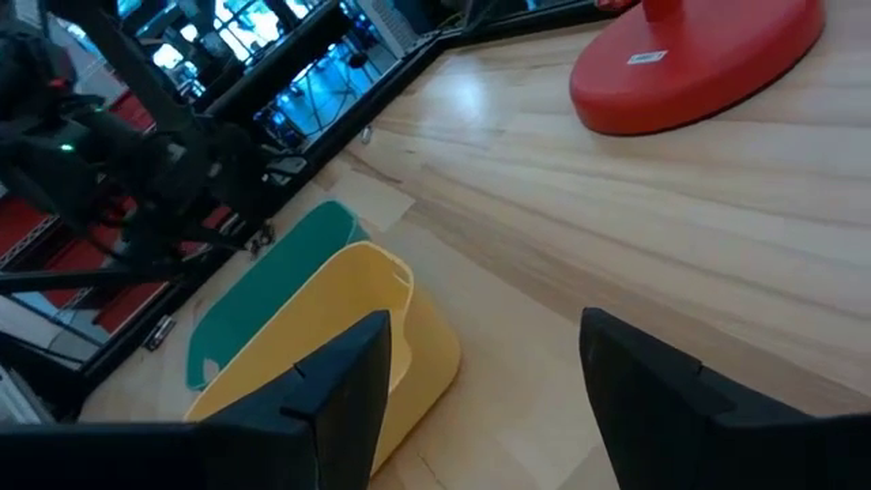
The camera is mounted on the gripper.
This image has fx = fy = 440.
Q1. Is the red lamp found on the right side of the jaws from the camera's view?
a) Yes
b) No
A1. a) Yes

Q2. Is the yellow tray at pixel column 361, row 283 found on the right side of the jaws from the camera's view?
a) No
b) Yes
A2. a) No

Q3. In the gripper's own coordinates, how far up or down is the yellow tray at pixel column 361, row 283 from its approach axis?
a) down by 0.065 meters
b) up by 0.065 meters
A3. a) down by 0.065 meters

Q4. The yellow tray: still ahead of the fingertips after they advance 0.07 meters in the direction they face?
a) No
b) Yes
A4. b) Yes

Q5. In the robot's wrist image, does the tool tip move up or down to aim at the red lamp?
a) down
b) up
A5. b) up

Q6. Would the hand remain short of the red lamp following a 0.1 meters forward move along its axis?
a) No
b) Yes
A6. b) Yes

